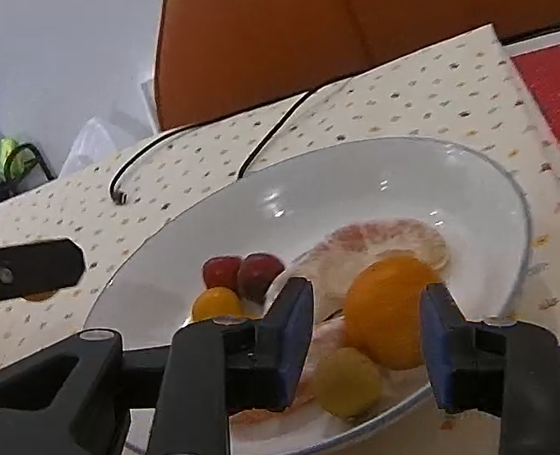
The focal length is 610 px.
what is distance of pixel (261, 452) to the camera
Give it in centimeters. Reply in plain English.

The camera is separated from pixel (261, 452) by 20.9cm.

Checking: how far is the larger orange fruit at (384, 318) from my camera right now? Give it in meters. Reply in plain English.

Looking through the camera, the larger orange fruit at (384, 318) is about 0.215m away.

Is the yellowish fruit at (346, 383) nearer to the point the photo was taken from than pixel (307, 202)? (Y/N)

Y

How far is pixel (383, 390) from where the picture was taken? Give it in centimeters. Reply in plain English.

From the viewpoint of this photo, pixel (383, 390) is 21.3cm away.

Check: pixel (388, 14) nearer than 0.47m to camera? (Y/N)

N

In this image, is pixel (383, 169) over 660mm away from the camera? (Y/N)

N

